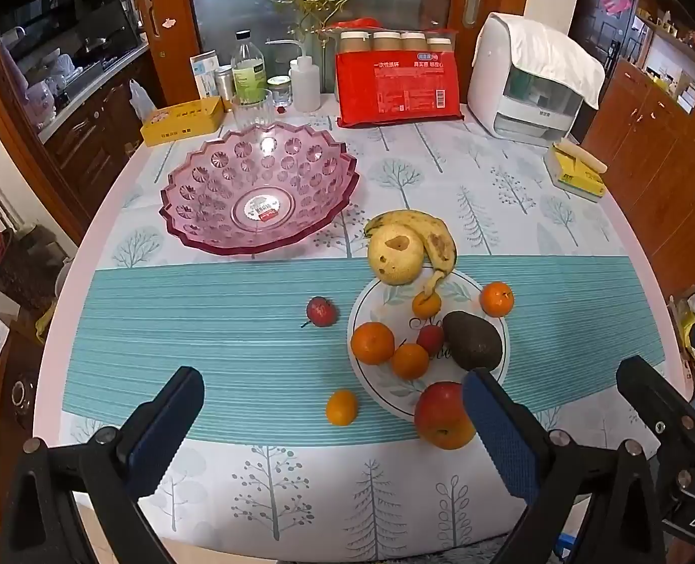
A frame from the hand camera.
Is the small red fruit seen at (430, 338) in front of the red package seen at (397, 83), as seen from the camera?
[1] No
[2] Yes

[2]

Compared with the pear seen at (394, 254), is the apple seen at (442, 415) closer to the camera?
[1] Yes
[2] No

[1]

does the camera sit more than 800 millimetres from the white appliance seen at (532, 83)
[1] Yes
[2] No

[2]

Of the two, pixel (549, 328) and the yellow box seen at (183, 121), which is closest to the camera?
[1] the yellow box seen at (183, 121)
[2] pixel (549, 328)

[2]

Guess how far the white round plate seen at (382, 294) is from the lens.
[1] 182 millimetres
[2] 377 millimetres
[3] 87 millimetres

[2]

